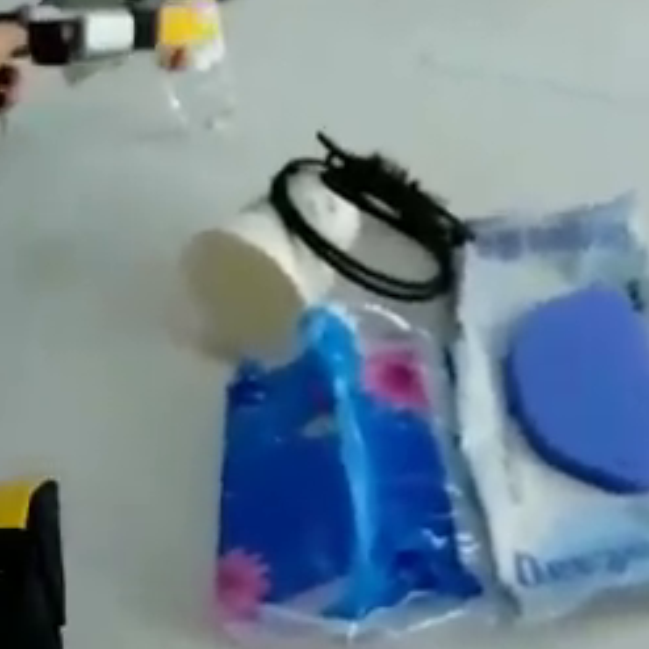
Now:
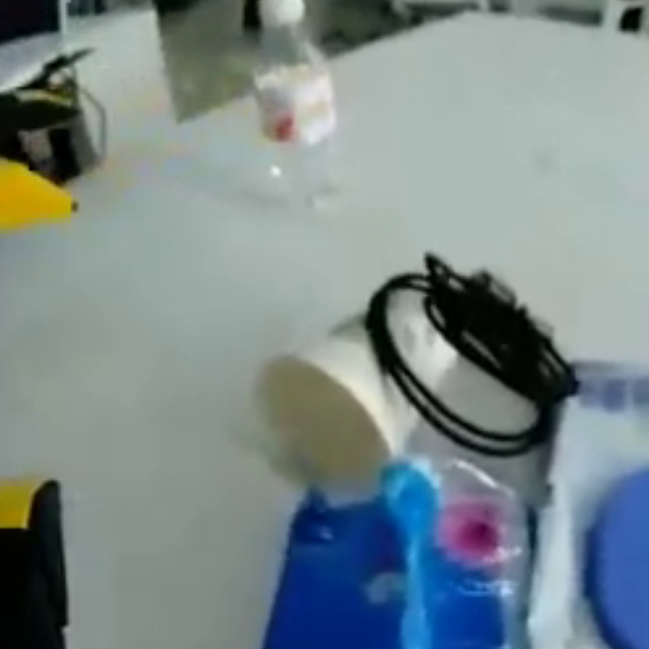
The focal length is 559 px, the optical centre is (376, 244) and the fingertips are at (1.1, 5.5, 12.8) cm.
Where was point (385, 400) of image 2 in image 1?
[296, 257]
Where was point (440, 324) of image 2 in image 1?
[340, 191]
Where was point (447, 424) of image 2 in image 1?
[357, 273]
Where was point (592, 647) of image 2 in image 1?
[529, 463]
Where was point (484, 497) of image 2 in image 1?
[402, 343]
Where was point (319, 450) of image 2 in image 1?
[240, 319]
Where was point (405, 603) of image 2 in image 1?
[341, 438]
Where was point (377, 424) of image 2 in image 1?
[291, 278]
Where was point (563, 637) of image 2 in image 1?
[499, 455]
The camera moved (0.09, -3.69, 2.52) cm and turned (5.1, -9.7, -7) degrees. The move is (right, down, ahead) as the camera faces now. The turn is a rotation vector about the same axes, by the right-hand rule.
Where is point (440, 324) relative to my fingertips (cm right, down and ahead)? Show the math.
Match in image 1: (340, 191)
Lens distortion: small
Corrected for the turn = (340, 191) rotated by (-5.1, 9.7, 7) degrees = (438, 243)
Parallax in y = 243 - 324 = -81 px
Pixels from centre = 243 - 244 = -1 px
Depth = (focal length × move down - pixels from centre × move ahead) / parallax = (559 × (-3.69) - (-1) × 2.52) / (-81) = (-2062.71 - (-2.52)) / (-81) = -2060.19 / (-81) = 25.4 cm
Right of the camera = (x - centre x) × depth / focal length = (440 - 376) × 25.4 / 559 = 2.9 cm
Down from the camera = (y - centre y) × depth / focal length = (324 - 244) × 25.4 / 559 = 3.6 cm
Offset = (right, down, depth) - fingertips = (2.9, 3.6, 25.4) - (1.1, 5.5, 12.8) = (1.8, -1.9, 12.6) cm
Would the fingertips close on that exact spot? no
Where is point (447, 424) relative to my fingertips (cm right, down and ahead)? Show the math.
Match in image 1: (357, 273)
Lens distortion: too large to triangulate
Depth by eye ≈ 22.3 cm
Right of the camera ≈ 3.0 cm
Down from the camera ≈ 7.5 cm
Offset = (right, down, depth) - fingertips = (3.0, 7.5, 22.3) - (1.1, 5.5, 12.8) = (1.9, 2.0, 9.5) cm
Would the fingertips close on that exact spot? no
